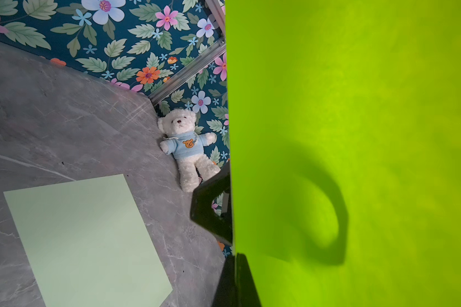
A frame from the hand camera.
### In the wrist view, how should the gripper be shifted to sit in line with the pale green sheet at (98, 270), in millimeters? Reply in plain English.
261 millimetres to the left and 244 millimetres down in the end effector's frame.

### If the hand keeps moving straight where it points, how far until the fingertips are level with the pale green sheet at (98, 270), in millimeters? Reply in plain English.
I'd say 158 millimetres.

